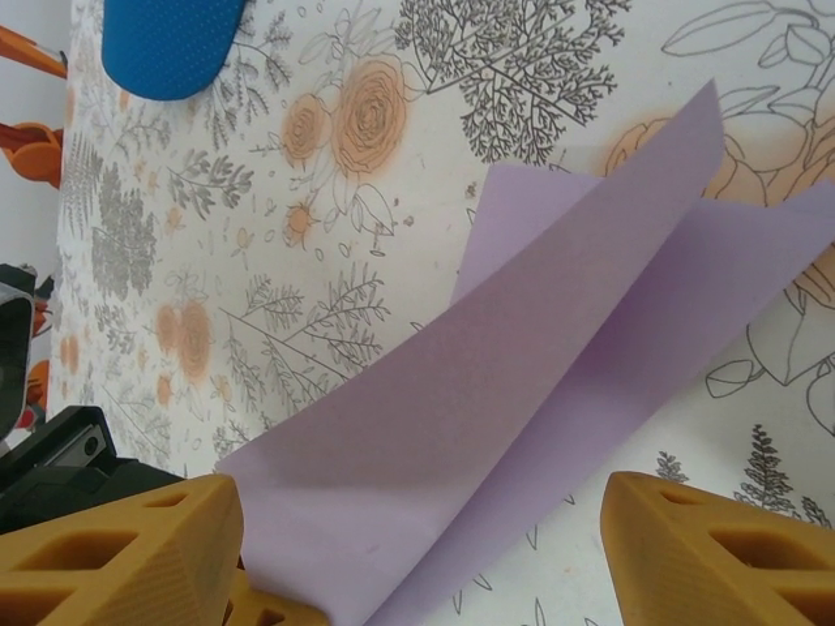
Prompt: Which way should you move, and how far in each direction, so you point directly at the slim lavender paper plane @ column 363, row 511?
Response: Left 13 mm, down 16 mm

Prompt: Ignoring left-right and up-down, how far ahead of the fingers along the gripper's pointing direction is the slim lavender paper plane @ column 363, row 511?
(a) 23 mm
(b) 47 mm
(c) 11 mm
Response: c

